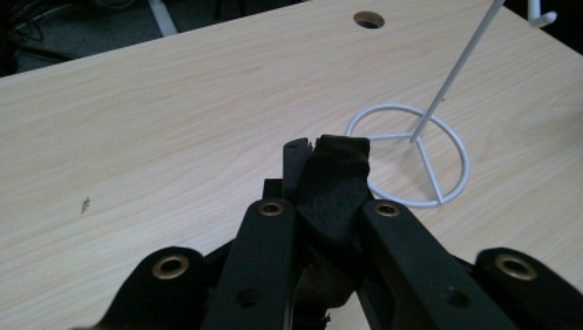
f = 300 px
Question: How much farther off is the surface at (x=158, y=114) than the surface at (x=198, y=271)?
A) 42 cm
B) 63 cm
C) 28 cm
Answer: C

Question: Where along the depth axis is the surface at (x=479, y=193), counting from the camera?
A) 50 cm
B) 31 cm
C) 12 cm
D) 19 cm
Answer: B

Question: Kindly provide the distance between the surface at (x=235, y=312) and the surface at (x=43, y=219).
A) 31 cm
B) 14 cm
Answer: A

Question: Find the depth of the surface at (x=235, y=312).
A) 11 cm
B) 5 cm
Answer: B

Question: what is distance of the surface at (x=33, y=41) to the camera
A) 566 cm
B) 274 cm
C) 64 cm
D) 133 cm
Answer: D

